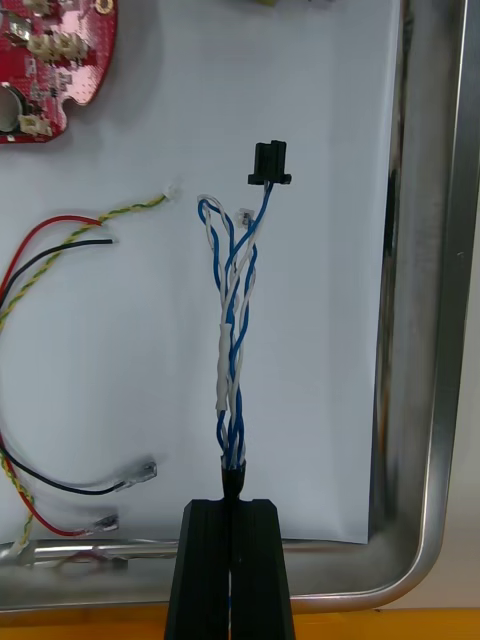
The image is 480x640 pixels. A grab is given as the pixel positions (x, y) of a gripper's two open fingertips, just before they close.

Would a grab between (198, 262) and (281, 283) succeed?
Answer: Yes

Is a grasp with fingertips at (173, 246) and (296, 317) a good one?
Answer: Yes

